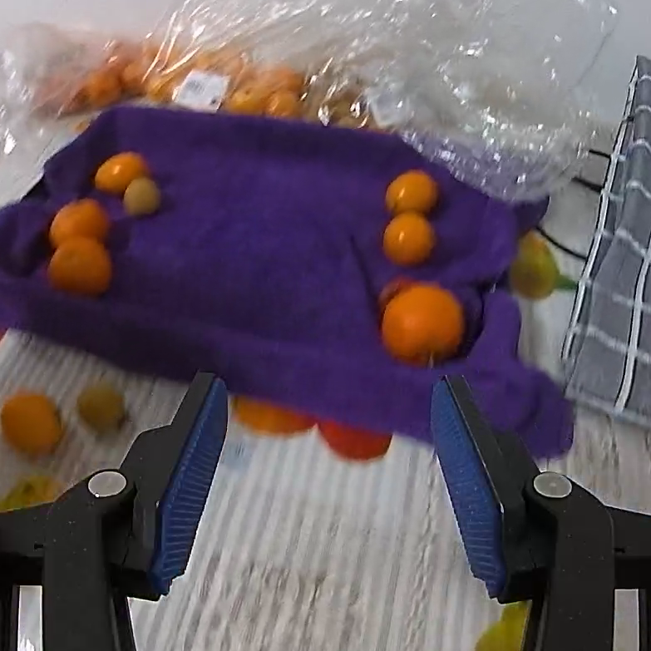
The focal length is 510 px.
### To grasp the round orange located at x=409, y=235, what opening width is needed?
~3.2 centimetres

